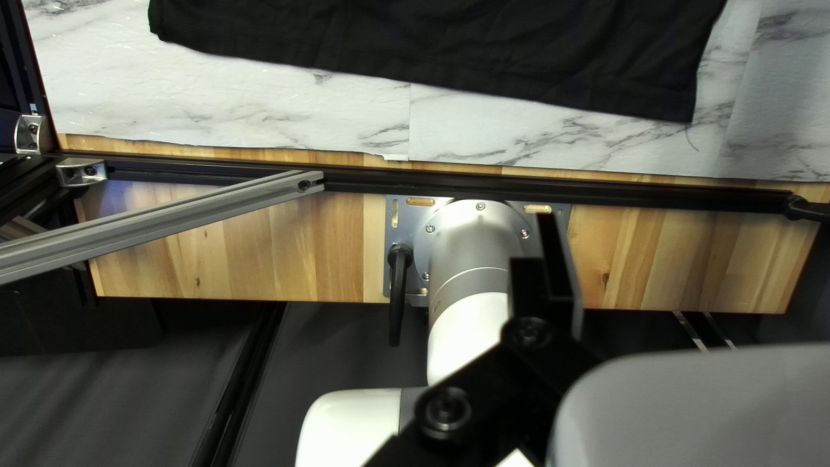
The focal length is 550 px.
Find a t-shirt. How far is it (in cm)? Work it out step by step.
Location: (562, 21)
Edge pixels: (151, 29), (710, 29)
Size in pixels = 710 - 151 = 559 px
Physical size ≈ 47.2 cm
Distance = focal length * physical size / size in pixels = 550 * 47.2 / 559 = 46.4 cm
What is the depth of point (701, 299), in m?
0.64
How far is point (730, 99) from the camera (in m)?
0.52
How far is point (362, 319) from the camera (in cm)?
62.3
